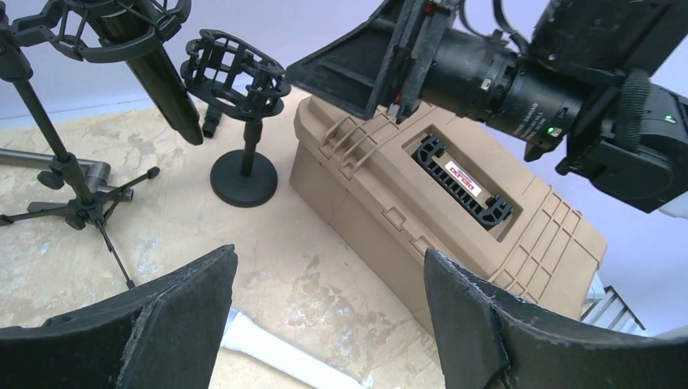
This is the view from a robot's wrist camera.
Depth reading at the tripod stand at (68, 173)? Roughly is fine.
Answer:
36 cm.
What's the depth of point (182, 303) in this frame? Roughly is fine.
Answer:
About 10 cm from the camera.
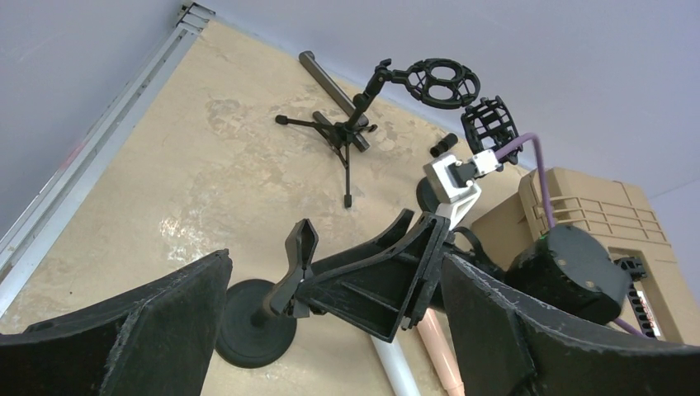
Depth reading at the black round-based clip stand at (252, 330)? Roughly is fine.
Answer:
44 cm.
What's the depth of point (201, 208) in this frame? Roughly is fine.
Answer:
About 50 cm from the camera.
